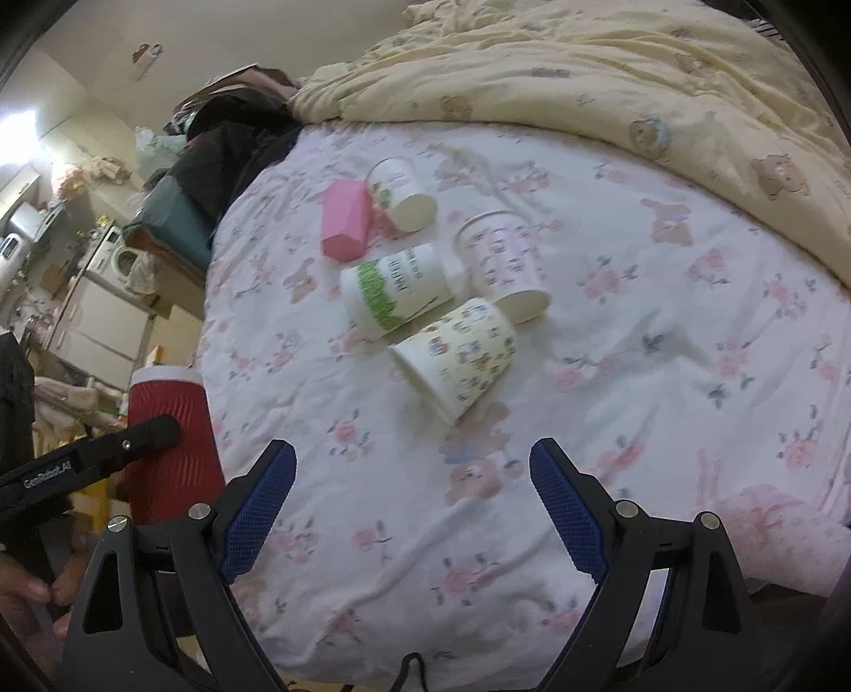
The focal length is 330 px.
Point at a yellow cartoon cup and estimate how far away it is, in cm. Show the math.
Pixel: (453, 359)
Endpoints: (432, 323), (489, 385)
Apparent size = √((489 - 432)² + (385 - 323)²) = 84 px
True size ≈ 5.6 cm
Depth = focal length · true size / apparent size = 330 · 5.6 / 84 = 22.0 cm
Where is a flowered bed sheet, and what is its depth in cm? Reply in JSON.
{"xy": [686, 361], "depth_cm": 17.1}
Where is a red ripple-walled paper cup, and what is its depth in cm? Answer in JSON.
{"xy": [181, 477], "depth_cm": 14.9}
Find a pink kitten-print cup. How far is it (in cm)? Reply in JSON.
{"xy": [498, 248], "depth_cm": 22.3}
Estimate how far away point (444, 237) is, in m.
0.334
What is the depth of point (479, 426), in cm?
23.0
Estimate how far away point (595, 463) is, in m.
0.179
